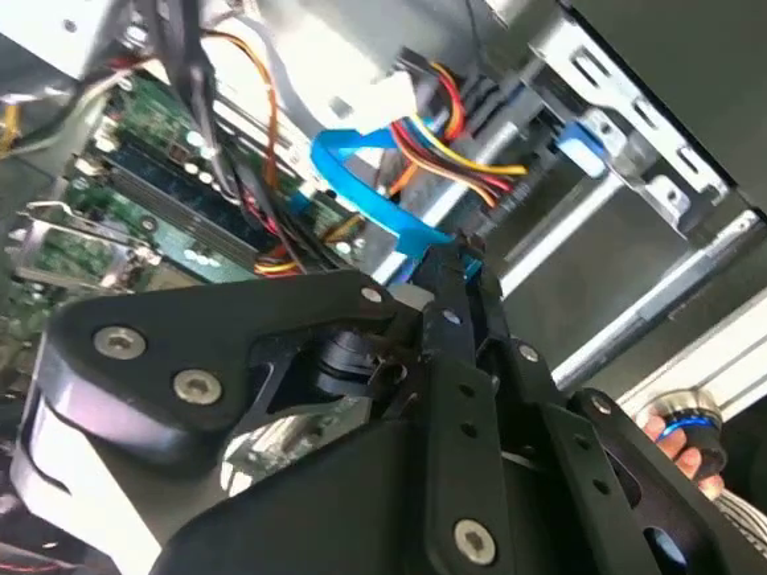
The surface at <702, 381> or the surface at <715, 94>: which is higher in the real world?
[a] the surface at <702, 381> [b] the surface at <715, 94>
b

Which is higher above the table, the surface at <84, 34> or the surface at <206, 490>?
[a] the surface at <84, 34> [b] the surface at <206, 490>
b

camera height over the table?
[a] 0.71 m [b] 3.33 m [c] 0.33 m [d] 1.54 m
c

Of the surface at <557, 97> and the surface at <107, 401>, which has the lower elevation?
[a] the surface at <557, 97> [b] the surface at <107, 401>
a

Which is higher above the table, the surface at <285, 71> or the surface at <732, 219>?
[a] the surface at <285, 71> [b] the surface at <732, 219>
b

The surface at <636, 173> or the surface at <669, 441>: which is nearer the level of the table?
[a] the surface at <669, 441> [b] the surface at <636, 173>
a

